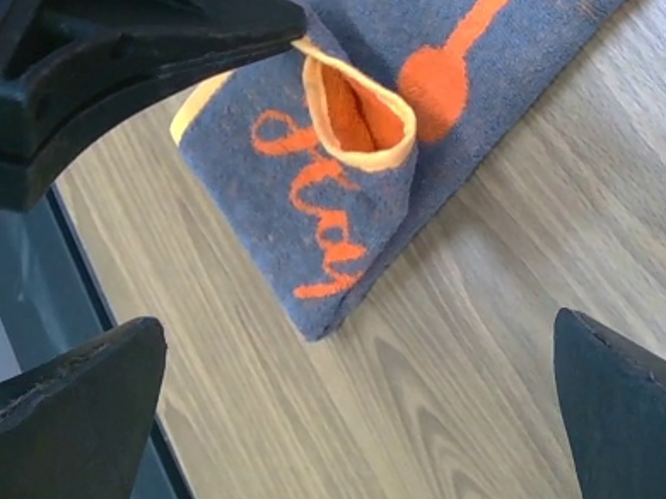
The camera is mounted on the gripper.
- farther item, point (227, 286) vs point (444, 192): point (227, 286)
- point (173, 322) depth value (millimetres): 409
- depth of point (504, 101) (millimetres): 238
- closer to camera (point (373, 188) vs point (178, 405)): point (373, 188)
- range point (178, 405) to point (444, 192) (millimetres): 235
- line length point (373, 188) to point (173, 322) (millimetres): 191
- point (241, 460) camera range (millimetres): 378
